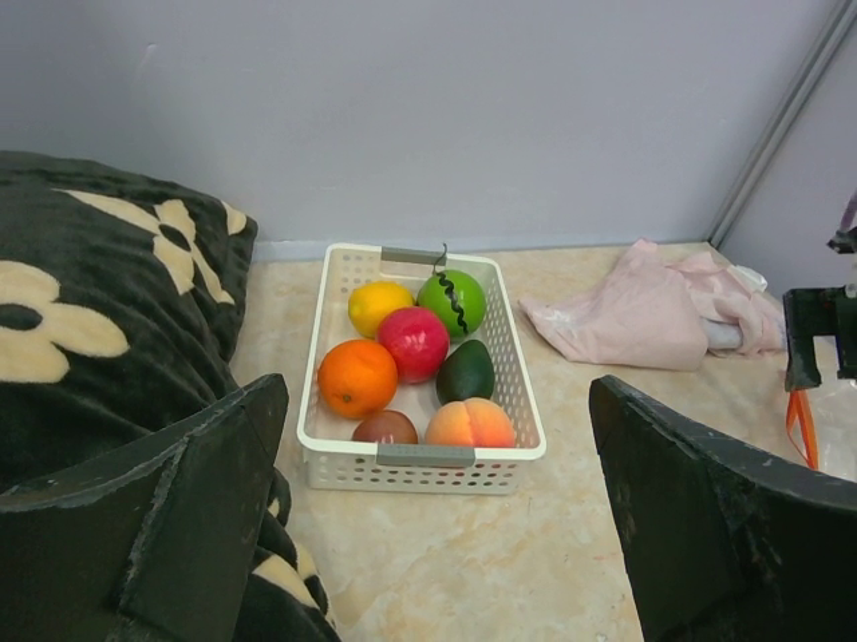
how much left or right till im lined up with the basket at pixel (x=522, y=403)
Give it in centimeters.

8.0 cm right.

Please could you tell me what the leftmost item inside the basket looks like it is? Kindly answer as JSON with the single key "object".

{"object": "orange"}

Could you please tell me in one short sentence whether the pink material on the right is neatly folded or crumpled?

The pink material is crumpled.

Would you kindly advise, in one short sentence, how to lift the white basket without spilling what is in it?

Hold it by the grey handles at both ends and keep it level as you lift.

